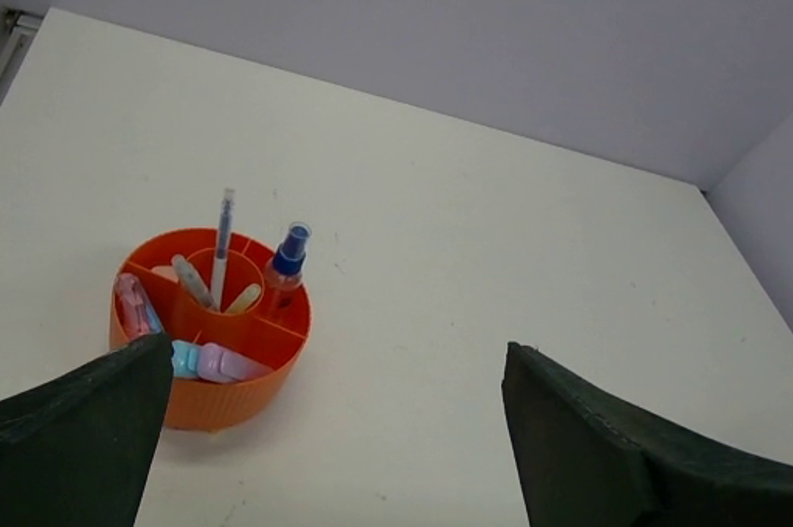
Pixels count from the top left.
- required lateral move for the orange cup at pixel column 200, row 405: left
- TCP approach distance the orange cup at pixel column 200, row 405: 5.0 in
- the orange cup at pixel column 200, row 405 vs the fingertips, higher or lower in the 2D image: lower
